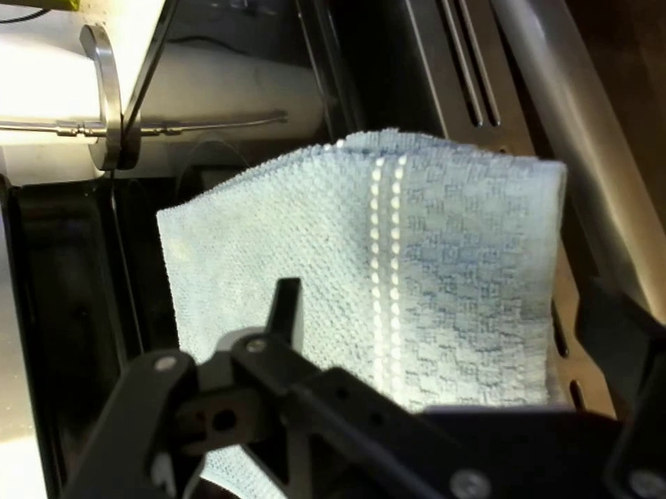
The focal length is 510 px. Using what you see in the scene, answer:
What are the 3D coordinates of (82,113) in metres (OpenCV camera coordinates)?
(-0.274, -0.150, 0.568)

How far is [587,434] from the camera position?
9.0cm

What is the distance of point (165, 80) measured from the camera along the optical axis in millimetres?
432

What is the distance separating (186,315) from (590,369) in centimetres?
29.4

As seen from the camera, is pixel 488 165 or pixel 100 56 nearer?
pixel 488 165

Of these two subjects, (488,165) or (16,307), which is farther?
(16,307)

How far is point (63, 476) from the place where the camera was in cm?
58.1

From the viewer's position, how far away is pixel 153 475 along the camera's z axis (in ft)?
0.268

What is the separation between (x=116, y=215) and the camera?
0.681 meters

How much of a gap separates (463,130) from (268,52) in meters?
0.111

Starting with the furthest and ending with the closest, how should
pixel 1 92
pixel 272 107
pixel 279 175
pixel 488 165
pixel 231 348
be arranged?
pixel 1 92
pixel 272 107
pixel 279 175
pixel 488 165
pixel 231 348

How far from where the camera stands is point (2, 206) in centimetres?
61.3

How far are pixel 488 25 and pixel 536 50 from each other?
0.071 meters

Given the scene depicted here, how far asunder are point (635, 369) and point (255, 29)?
0.246 meters

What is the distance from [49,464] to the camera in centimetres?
56.7

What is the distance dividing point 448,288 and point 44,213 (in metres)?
0.665

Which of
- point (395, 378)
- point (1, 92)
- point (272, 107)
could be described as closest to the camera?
point (395, 378)

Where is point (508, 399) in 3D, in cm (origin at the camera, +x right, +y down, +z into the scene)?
(5.9, 5.1, 17.0)

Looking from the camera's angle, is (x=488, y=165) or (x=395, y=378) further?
(x=395, y=378)

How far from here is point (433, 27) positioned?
25.6 centimetres

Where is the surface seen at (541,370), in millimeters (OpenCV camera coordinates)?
(70, 41, 169)

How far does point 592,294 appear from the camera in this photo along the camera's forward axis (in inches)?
5.88

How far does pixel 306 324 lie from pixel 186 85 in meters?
0.236
